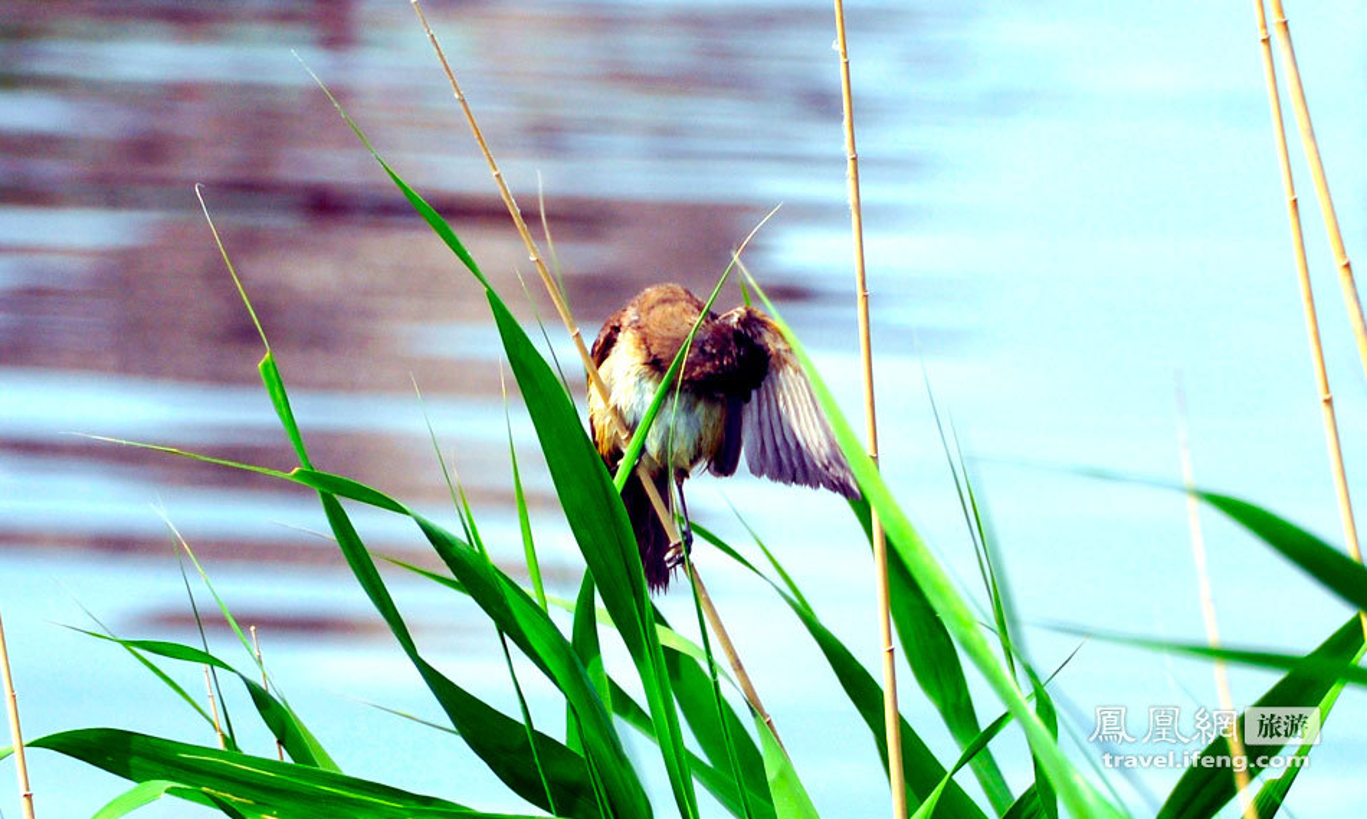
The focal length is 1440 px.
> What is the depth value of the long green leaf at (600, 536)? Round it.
49 centimetres
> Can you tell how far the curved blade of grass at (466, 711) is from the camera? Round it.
51 centimetres
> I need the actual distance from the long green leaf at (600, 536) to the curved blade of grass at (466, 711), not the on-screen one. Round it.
9 centimetres
